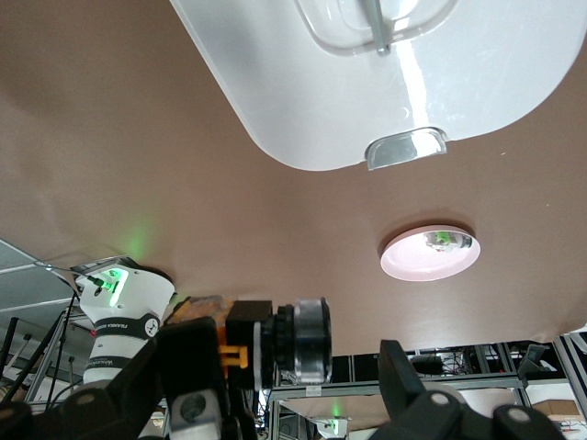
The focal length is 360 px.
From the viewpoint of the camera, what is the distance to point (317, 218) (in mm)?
612

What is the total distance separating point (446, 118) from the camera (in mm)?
268

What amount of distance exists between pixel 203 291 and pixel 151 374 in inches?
29.21

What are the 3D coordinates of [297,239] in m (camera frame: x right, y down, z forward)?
(0.007, 0.036, 0.662)

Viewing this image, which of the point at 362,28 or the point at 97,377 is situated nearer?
the point at 362,28

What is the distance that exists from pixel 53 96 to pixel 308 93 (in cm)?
35.6

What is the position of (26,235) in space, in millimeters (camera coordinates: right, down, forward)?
(-508, 30, 676)

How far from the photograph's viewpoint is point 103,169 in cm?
53.0

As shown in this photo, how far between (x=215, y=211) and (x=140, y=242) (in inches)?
7.41

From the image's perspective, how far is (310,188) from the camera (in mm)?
552

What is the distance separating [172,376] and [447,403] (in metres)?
0.095

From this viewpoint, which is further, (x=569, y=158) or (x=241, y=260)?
(x=241, y=260)

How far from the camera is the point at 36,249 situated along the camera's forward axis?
71.4cm

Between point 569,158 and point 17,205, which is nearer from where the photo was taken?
point 569,158

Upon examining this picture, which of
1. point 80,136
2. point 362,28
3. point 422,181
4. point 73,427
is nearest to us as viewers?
point 73,427

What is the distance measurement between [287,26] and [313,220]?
16.41 inches

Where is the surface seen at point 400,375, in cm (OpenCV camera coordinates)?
(3.6, 5.3, 12.0)

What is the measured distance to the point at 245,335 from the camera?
5.70 inches

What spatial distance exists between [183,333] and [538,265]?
0.810m

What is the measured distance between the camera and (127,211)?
1.999ft

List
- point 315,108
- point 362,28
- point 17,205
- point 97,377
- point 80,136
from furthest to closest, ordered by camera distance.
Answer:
point 97,377, point 17,205, point 80,136, point 315,108, point 362,28

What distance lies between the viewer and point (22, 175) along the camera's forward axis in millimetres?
547

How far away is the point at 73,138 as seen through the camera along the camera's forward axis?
48.4 centimetres
